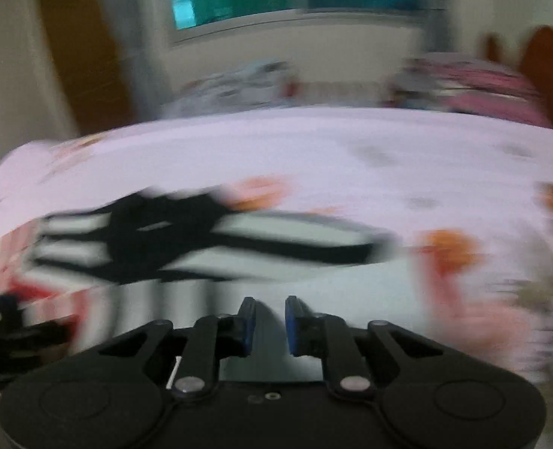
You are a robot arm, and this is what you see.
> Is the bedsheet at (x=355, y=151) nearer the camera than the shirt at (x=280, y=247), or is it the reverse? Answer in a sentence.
I'd say the shirt.
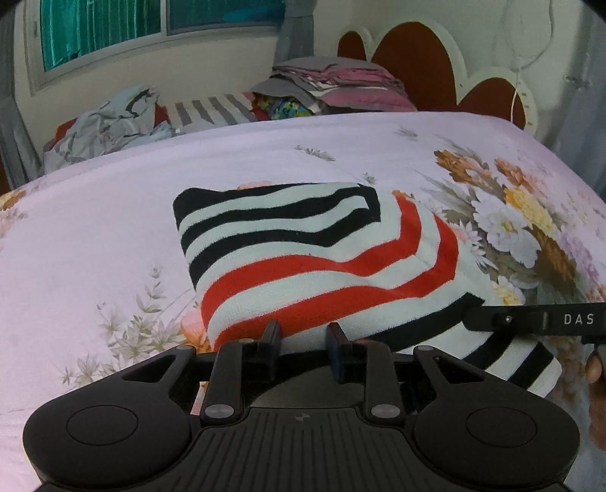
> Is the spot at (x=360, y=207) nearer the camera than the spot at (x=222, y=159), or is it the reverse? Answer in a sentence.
I'd say the spot at (x=360, y=207).
